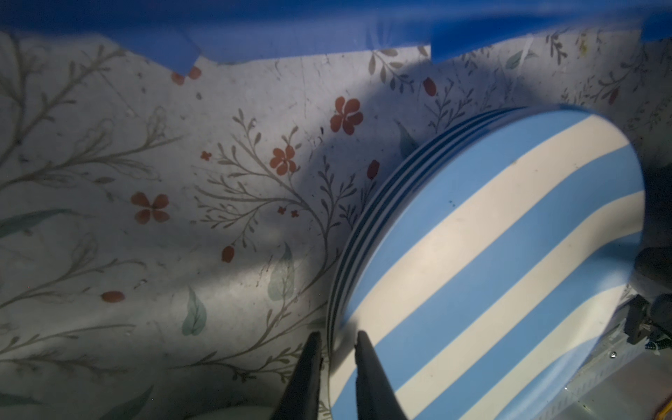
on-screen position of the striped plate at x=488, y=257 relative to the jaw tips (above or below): above
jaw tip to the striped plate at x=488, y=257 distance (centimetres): 8.5
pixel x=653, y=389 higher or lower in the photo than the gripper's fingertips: lower
